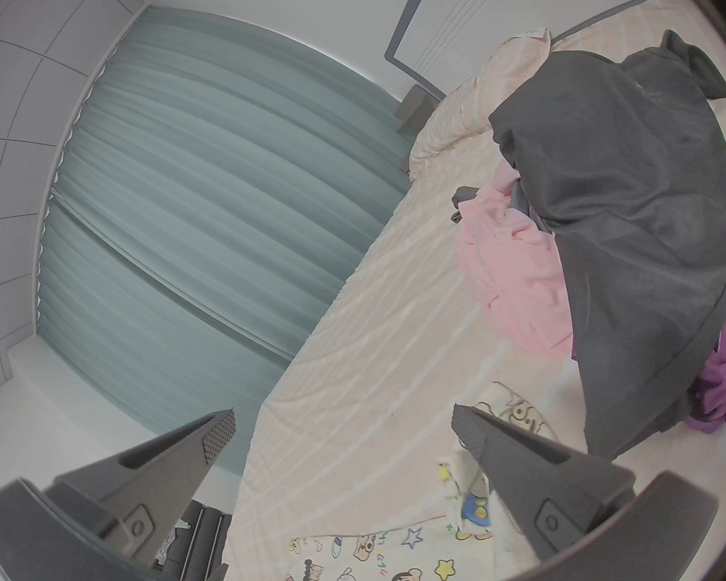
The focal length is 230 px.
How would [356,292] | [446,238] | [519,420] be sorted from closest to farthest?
[519,420] < [446,238] < [356,292]

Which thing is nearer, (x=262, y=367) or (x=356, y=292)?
(x=356, y=292)

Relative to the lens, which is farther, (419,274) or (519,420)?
(419,274)

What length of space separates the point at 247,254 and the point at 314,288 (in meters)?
0.442

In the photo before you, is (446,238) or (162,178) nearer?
(446,238)

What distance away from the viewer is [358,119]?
1221 millimetres

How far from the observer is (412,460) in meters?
0.245

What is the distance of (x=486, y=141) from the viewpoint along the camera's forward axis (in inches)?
19.89

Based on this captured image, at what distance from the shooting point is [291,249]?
1.270 metres

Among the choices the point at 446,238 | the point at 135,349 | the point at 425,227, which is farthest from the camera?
the point at 135,349

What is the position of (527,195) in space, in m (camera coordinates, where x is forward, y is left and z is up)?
(0.197, -0.164, 0.093)

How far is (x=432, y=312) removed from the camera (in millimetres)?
394

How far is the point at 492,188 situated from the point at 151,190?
1705mm

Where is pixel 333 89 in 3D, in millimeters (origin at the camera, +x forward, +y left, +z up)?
(1125, 147, 1204)

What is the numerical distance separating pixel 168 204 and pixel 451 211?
150.8 centimetres

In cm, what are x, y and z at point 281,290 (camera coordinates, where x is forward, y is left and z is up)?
(132.0, 47.8, 0.1)

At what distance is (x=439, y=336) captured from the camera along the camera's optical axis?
0.344 meters

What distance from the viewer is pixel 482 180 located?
0.449 metres

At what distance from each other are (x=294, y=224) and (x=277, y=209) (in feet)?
0.427

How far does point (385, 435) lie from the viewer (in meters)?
0.311

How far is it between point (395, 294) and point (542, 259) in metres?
0.378

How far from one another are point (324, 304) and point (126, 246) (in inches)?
55.51

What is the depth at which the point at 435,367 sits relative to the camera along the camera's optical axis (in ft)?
1.028
